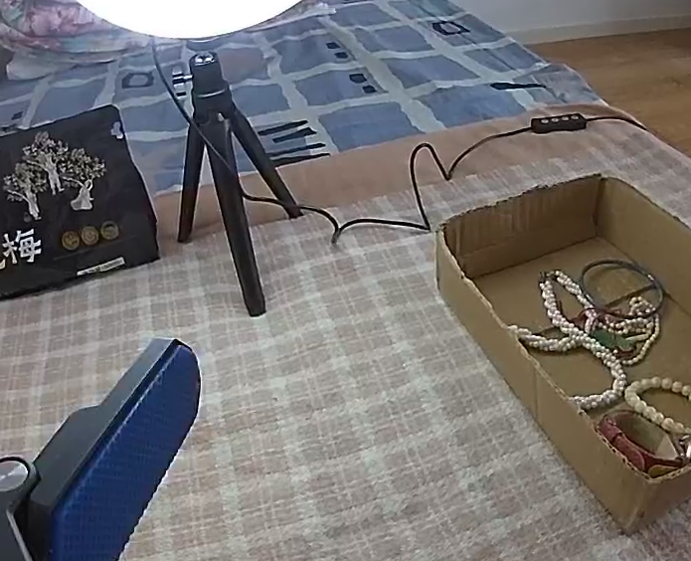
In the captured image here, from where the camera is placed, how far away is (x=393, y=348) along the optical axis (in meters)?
0.448

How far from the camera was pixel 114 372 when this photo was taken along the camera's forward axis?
44.9 cm

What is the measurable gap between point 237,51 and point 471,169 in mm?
618

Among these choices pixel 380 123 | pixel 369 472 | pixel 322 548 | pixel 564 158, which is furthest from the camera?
pixel 380 123

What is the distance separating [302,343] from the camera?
0.459 metres

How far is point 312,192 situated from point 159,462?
0.534 meters

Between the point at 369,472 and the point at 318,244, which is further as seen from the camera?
the point at 318,244

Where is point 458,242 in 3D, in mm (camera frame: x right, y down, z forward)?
(87, -29, 469)

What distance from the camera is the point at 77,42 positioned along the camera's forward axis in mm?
1040

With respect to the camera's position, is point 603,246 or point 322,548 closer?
point 322,548

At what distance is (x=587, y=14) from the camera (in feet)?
5.952

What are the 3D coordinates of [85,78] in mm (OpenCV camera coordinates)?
(-498, -350, 1029)

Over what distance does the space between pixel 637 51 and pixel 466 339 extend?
176.0 centimetres

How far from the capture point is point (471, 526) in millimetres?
330

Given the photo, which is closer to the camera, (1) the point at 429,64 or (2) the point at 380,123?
(2) the point at 380,123

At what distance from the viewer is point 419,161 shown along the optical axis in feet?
2.124

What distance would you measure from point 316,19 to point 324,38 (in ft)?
0.464

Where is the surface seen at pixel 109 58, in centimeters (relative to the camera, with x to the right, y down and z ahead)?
(-47.6, -40.9, 108.6)

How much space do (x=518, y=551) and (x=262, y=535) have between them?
0.144m

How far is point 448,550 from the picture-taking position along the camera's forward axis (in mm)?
320

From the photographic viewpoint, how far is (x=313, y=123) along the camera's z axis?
2.575 feet

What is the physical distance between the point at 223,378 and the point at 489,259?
8.97 inches

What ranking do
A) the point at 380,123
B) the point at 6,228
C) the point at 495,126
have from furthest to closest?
1. the point at 380,123
2. the point at 495,126
3. the point at 6,228
